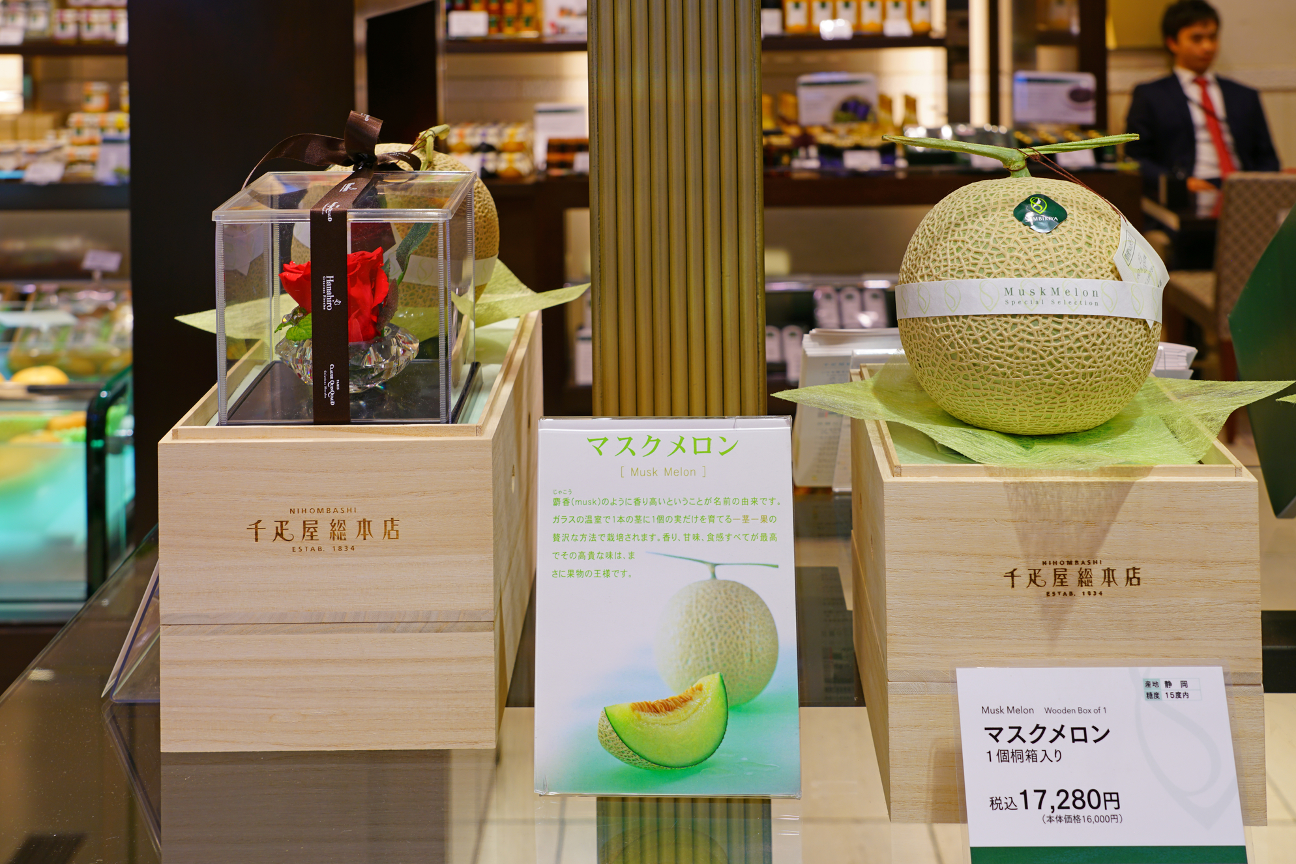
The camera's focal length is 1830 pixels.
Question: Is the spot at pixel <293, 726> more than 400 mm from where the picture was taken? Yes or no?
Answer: yes

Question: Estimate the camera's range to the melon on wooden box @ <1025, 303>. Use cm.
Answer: 94.4

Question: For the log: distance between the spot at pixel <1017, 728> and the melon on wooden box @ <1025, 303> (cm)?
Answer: 21.9

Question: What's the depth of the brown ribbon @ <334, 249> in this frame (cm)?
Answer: 101.3

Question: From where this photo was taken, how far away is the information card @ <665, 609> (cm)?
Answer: 98.0

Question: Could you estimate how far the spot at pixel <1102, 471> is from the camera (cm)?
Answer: 95.5

